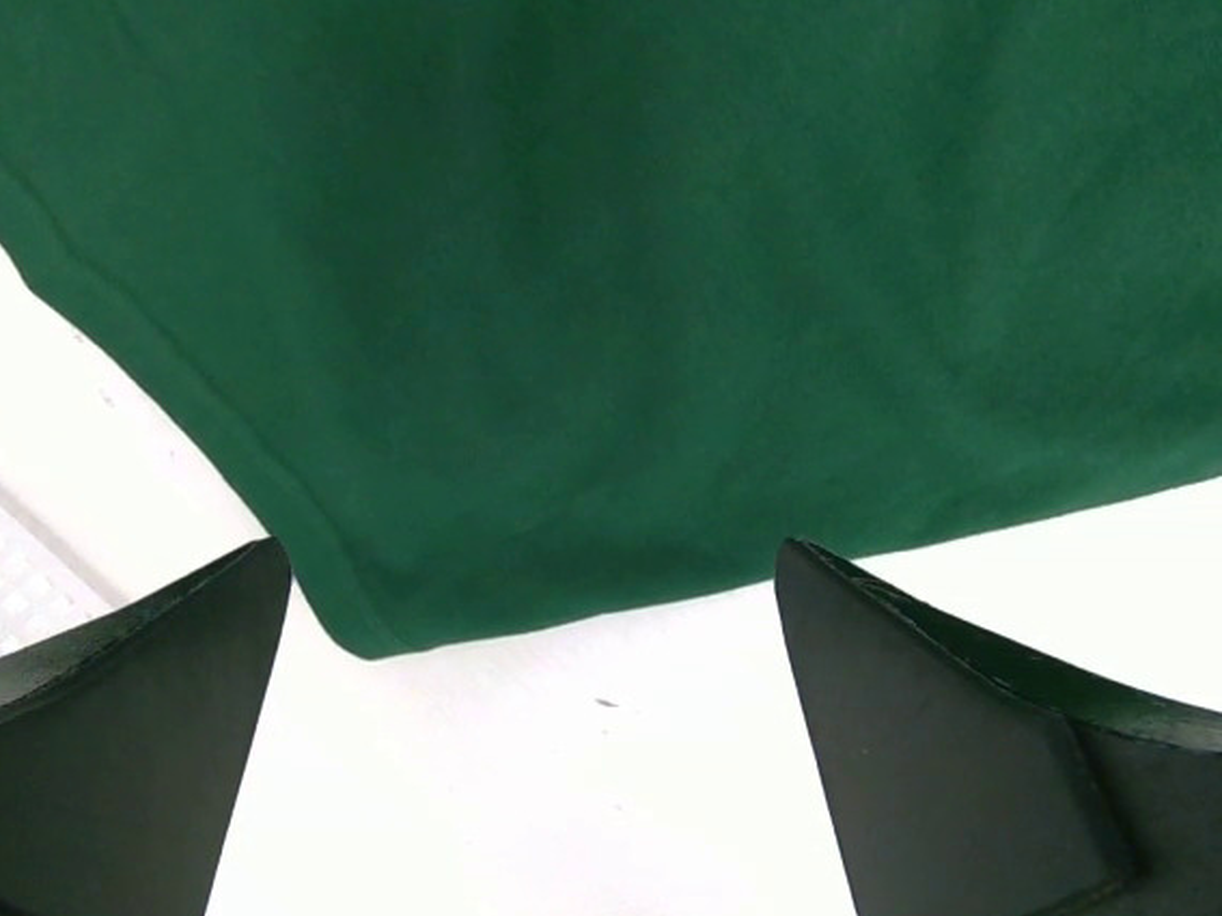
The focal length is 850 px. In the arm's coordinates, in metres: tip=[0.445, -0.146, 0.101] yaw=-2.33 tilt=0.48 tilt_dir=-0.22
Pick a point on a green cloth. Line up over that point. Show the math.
Green cloth: at (563, 270)
Going straight down, the gripper lands at: (617, 378)
Offset right in the image: about -0.016 m
Offset up in the image: about 0.028 m
Image right, in the arm's axes = (cos(yaw), sin(yaw)) = (cos(-2.33), sin(-2.33)) = (-0.688, -0.725)
Image up, in the arm's axes = (-sin(yaw), cos(yaw)) = (0.725, -0.688)
Move = offset right * image right + offset up * image up = -0.016 * (-0.688, -0.725) + 0.028 * (0.725, -0.688) = (0.031, -0.008) m
New position = tip + move = (0.445, -0.146) + (0.031, -0.008) = (0.476, -0.154) m
Distance to move = sqrt(0.031^2 + (-0.008)^2) = 0.032 m
Already lined up (within 0.02 m)? 0.032 >= 0.02, so no
